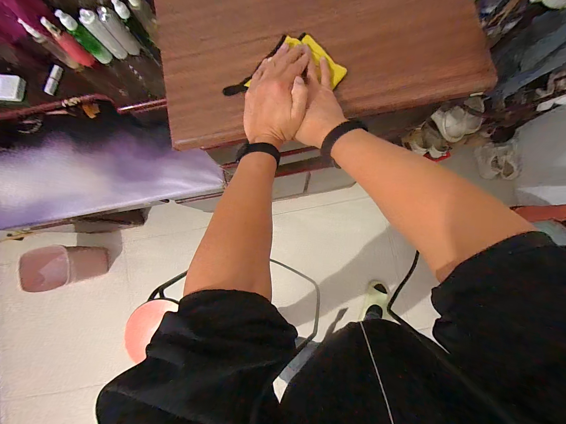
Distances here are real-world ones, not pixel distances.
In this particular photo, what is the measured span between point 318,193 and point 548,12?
0.920 metres

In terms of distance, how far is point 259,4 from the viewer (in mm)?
458

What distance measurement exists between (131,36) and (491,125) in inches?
58.39

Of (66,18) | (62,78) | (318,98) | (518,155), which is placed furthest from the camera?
(518,155)

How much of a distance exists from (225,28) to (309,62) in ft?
0.604

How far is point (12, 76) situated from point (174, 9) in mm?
683

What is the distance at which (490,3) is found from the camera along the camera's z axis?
23.37 inches

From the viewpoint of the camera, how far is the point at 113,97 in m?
0.807

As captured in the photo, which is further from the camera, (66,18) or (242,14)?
(66,18)

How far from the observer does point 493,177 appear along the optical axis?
1294mm

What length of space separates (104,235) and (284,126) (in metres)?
1.474

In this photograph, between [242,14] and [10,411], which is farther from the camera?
[10,411]

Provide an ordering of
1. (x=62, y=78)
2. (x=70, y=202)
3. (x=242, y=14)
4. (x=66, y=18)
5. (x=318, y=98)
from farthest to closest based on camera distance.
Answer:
(x=70, y=202), (x=62, y=78), (x=66, y=18), (x=242, y=14), (x=318, y=98)

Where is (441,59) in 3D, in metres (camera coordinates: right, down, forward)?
(0.281, -0.272, 0.423)

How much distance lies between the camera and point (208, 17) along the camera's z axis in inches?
17.69

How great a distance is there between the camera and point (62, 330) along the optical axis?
1.273 meters

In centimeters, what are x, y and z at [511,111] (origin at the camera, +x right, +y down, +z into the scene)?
(98.4, -43.3, 102.5)

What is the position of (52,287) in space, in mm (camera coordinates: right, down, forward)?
(-1156, 379, 1195)

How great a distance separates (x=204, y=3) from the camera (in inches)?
17.61

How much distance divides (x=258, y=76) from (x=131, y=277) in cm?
158.0

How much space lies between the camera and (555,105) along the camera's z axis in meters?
0.940

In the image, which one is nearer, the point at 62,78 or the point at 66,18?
the point at 66,18

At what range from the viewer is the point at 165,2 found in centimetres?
43.2
